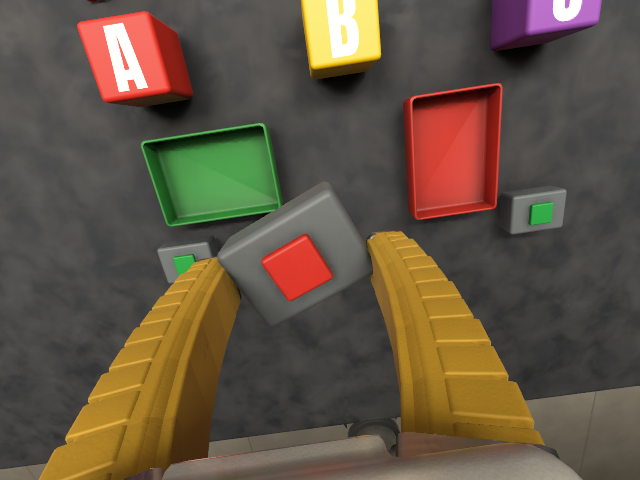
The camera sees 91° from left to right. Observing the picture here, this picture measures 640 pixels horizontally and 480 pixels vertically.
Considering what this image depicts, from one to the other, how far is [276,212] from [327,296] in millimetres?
50

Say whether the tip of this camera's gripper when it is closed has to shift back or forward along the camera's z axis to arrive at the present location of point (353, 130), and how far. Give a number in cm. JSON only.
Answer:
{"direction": "forward", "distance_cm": 20.5}

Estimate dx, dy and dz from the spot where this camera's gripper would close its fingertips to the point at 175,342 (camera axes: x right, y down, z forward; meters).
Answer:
(-0.035, 0.015, -0.071)

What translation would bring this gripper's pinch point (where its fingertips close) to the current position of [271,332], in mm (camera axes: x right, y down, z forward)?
(-63, 122, 299)

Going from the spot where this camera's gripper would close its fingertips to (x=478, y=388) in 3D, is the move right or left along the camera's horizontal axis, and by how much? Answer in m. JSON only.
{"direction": "right", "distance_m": 0.042}

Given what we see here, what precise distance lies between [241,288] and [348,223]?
0.204 feet

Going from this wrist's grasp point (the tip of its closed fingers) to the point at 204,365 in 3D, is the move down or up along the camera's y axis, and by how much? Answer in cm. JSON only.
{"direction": "down", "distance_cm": 2.5}

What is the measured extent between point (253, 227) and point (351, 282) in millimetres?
57

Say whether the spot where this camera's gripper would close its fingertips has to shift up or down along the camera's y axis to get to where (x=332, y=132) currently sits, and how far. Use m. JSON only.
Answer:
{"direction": "up", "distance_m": 0.145}

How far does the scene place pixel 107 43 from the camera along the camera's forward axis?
0.913 feet

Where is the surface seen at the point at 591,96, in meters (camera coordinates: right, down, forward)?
(0.319, -0.169, 0.367)

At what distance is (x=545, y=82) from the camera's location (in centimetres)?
36.0

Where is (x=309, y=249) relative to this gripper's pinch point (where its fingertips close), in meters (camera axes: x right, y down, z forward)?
(0.005, -0.012, -0.024)

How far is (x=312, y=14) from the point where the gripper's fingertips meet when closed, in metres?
0.241

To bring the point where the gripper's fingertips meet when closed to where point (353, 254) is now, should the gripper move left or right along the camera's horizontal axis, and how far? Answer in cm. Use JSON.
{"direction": "right", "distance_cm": 2.6}

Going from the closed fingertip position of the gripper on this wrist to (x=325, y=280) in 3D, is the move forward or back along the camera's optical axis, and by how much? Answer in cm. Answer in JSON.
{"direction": "back", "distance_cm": 1.9}

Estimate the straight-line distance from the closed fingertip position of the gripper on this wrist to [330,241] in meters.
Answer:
0.028

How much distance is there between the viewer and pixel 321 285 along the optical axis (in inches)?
6.15

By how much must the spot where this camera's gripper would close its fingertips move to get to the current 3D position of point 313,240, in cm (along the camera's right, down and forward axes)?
(0.6, -1.6, -1.9)

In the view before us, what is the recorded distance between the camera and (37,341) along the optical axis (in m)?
0.460
